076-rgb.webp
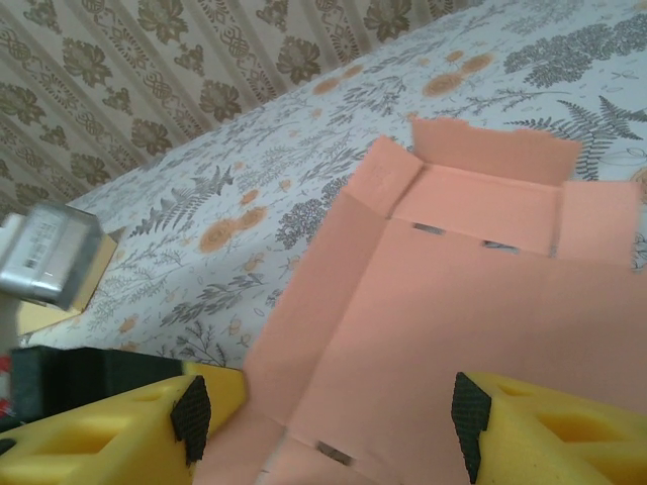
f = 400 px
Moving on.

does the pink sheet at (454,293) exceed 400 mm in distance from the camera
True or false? false
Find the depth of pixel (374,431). 196 mm
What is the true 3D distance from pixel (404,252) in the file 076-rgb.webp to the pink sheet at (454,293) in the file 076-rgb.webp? 42 mm
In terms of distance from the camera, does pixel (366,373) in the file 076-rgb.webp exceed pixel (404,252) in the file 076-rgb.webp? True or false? false
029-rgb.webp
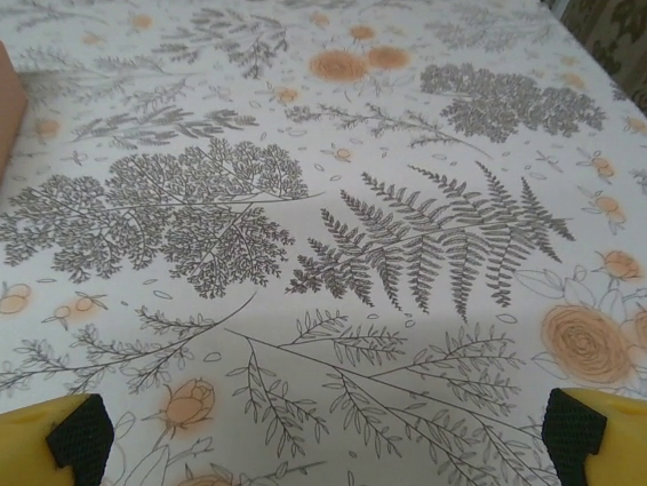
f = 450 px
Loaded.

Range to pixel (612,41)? 427 mm
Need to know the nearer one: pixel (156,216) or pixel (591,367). pixel (591,367)
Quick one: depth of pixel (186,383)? 178 mm
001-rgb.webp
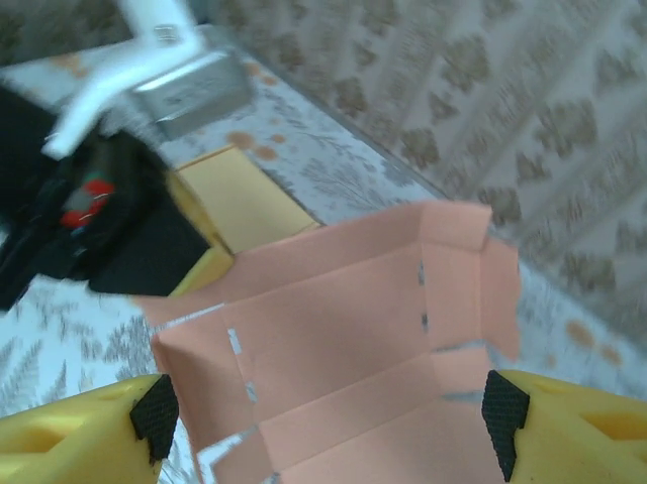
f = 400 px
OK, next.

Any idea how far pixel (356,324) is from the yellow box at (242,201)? 206 mm
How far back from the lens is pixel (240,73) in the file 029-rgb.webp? 309 mm
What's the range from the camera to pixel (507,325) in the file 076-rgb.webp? 207 mm
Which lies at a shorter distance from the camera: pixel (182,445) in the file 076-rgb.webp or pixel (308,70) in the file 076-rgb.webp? pixel (182,445) in the file 076-rgb.webp
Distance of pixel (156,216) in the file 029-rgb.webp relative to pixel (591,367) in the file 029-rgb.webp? 217 mm
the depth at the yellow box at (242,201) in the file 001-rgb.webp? 424 mm
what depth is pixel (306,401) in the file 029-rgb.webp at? 177 mm
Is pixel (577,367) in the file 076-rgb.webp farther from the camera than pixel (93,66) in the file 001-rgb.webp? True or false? false
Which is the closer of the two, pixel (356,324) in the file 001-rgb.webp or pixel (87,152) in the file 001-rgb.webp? pixel (87,152) in the file 001-rgb.webp
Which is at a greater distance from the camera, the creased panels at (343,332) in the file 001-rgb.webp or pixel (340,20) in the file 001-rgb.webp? pixel (340,20) in the file 001-rgb.webp
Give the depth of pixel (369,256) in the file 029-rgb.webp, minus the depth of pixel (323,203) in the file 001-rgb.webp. -284 mm
